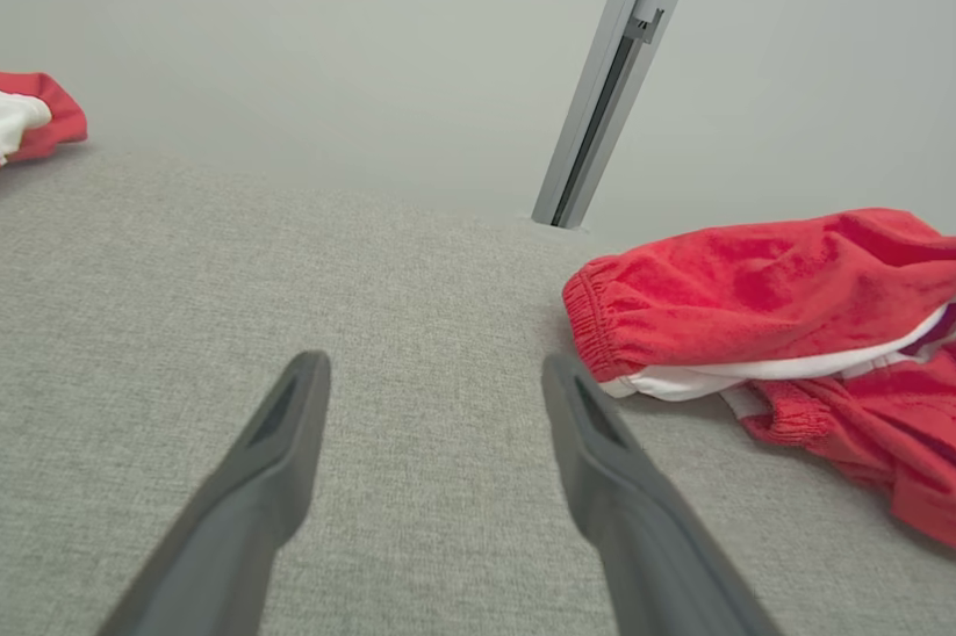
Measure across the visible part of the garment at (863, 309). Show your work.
Actual size ≈ 11.1 cm
Edges: (830, 461), (885, 209)
Apparent size = √((885 − 830)² + (461 − 209)²) = 258 px
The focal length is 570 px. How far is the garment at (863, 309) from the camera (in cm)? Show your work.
Depth = focal length × actual size / apparent size = 570 × 11.1 / 258 = 24.5 cm
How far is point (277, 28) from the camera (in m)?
0.58
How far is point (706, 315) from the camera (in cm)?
23.1
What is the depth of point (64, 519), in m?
0.16
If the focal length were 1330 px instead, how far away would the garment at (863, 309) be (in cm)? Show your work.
Depth = focal length × actual size / apparent size = 1330 × 11.1 / 258 = 57.2 cm
